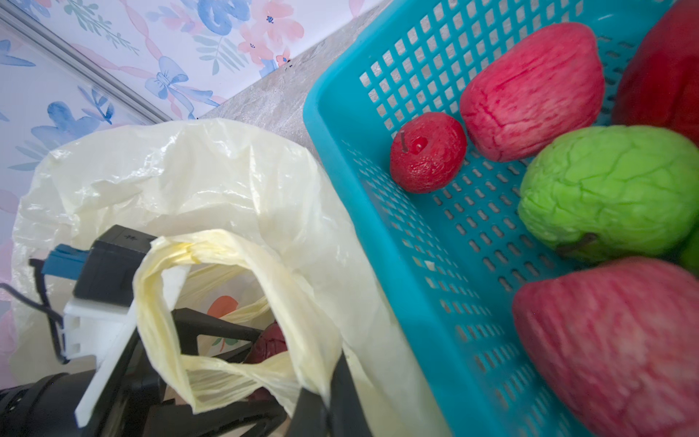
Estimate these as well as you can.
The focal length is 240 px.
### Tell me the distance between the camera and the red fruit seen at (428, 148).
18.3 cm

### teleop here, will the red fruit seen at (428, 148) fit between the pads at 7 cm open? Write 1 for yes and 0 for no.
1

